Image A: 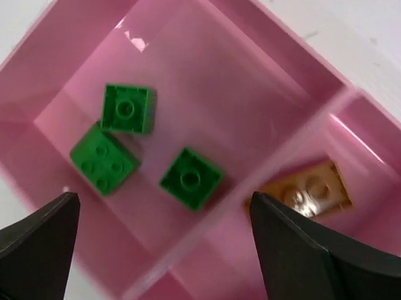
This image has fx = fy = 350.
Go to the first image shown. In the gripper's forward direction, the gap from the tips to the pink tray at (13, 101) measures 10 cm.
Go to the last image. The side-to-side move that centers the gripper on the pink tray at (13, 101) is 10 cm to the left.
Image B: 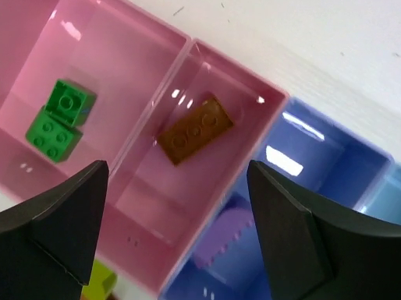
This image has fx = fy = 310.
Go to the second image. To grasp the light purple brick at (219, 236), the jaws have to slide right.
